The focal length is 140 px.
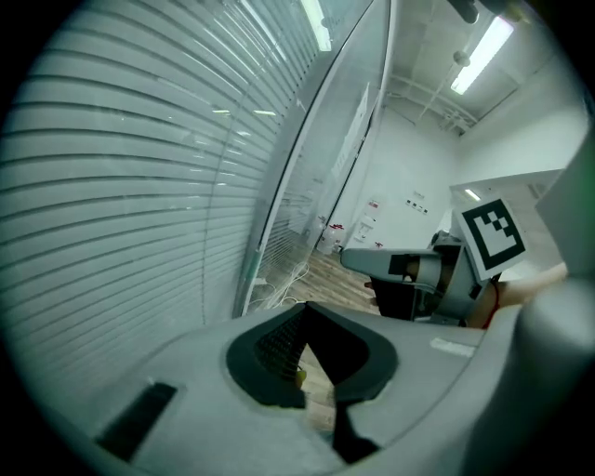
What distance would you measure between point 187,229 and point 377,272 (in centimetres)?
28.2

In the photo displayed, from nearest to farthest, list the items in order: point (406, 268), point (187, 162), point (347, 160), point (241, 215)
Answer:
point (406, 268)
point (187, 162)
point (241, 215)
point (347, 160)

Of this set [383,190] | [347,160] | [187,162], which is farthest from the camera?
[383,190]

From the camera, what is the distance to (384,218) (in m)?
2.396

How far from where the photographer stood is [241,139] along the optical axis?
211mm

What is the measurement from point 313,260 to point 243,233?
1720 millimetres

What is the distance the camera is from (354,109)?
61.2 cm

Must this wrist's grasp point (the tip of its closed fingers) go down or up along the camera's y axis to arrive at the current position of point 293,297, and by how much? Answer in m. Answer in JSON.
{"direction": "down", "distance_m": 0.506}

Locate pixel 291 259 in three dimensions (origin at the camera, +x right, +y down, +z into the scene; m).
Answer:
(-0.077, 0.181, 1.019)

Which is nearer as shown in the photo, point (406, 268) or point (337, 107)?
point (406, 268)

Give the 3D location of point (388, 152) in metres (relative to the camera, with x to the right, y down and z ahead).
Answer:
(1.597, -1.531, 2.146)

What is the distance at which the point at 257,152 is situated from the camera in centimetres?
26.6

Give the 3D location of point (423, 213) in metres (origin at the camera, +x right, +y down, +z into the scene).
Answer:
(2.295, -0.415, 2.152)

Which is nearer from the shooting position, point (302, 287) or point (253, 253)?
point (253, 253)

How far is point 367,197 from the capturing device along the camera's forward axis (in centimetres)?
242.3

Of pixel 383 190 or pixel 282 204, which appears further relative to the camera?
pixel 383 190

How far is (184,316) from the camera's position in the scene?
253 millimetres

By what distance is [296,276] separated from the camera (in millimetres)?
1494

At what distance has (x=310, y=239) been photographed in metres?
1.284

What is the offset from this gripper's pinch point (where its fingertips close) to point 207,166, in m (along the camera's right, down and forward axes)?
(-0.155, -0.161, 0.073)

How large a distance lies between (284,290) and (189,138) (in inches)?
49.75

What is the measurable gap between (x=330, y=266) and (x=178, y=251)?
2.001 meters

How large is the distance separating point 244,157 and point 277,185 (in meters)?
0.113

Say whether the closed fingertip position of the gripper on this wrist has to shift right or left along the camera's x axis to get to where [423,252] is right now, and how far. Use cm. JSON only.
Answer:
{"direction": "right", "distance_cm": 10.3}

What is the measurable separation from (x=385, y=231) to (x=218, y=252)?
276.8 cm

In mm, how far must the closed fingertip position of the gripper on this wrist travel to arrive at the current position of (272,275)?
717

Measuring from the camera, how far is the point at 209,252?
0.890ft
